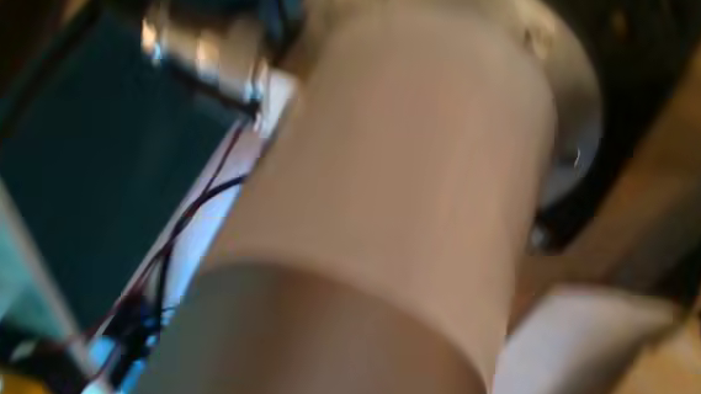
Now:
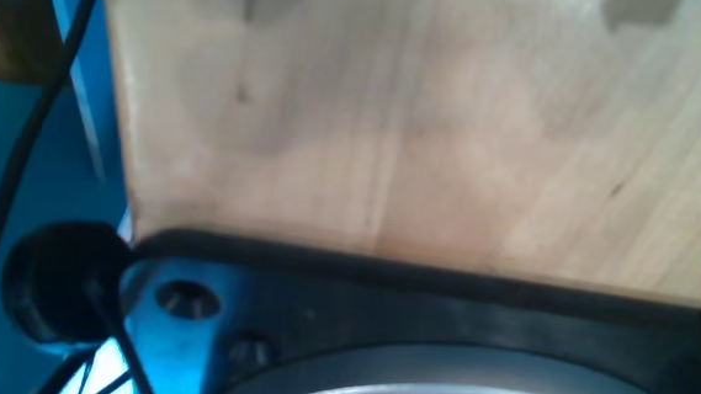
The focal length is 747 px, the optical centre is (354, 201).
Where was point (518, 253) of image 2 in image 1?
out of view
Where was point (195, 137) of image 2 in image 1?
out of view
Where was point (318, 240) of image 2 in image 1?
out of view
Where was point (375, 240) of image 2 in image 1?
out of view
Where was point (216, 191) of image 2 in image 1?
out of view
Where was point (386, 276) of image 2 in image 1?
out of view
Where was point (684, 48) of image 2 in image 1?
out of view
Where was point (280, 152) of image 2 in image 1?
out of view
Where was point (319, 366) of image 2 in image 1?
out of view
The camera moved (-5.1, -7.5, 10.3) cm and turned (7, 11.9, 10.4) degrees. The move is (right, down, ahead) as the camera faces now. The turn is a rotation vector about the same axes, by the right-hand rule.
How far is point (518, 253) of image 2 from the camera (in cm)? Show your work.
Match in image 1: out of view, so can't triangulate
Depth: about 12.6 cm
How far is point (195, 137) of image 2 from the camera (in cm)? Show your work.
Match in image 1: out of view, so can't triangulate
Depth: about 11.4 cm
